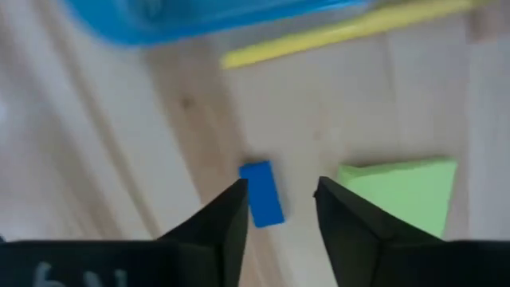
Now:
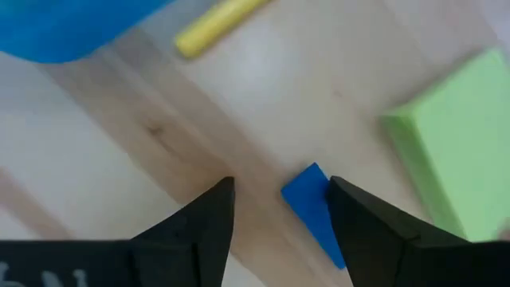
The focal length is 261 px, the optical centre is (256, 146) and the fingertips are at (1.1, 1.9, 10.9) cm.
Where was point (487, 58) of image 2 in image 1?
[443, 166]
